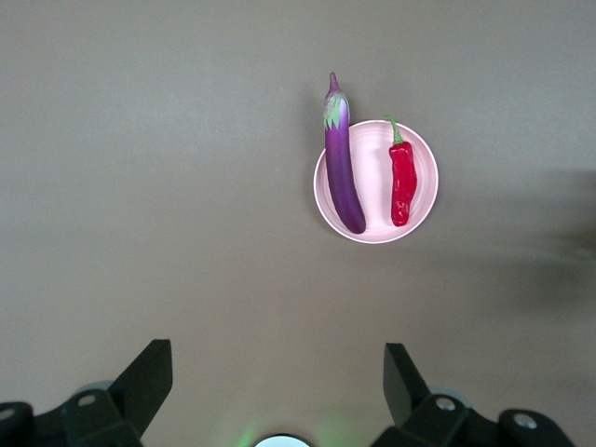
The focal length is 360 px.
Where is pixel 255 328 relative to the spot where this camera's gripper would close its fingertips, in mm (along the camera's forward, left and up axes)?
(507, 74, -125)

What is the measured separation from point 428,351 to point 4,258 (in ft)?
2.653

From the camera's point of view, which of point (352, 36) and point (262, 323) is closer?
point (352, 36)

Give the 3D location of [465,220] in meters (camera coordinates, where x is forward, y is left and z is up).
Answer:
(0.608, -0.278, 0.012)

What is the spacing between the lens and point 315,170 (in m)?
0.581

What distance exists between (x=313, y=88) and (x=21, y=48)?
484 mm

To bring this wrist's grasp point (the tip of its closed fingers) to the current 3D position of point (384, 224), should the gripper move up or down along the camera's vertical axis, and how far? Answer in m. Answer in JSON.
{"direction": "up", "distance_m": 0.067}

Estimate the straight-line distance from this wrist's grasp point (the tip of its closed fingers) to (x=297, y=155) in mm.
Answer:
475

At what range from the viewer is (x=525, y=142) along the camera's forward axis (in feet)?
1.894

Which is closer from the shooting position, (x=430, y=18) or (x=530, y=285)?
(x=430, y=18)

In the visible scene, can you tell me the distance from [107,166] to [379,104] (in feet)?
1.553

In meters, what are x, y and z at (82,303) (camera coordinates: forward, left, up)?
(0.681, 0.416, -0.144)

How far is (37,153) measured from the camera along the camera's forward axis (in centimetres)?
62.5

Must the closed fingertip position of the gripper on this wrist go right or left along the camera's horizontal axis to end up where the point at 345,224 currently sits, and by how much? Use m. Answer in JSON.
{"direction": "right", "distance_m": 0.084}

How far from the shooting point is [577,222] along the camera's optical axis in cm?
59.8

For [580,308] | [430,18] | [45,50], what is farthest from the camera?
[580,308]

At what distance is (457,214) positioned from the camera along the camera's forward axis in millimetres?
607

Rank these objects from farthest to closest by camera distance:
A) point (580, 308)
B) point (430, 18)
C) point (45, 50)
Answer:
point (580, 308) → point (45, 50) → point (430, 18)

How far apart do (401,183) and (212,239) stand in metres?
0.336

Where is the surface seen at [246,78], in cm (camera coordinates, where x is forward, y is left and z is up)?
(58.2, 8.8, 24.1)

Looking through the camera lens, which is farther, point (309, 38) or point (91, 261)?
point (91, 261)

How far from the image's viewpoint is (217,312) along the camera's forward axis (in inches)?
26.35

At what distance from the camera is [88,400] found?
0.339 ft

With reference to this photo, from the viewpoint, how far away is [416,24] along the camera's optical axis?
0.551 m

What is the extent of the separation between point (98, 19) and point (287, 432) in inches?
32.07

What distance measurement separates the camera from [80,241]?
655mm

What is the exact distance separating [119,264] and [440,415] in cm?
67.3
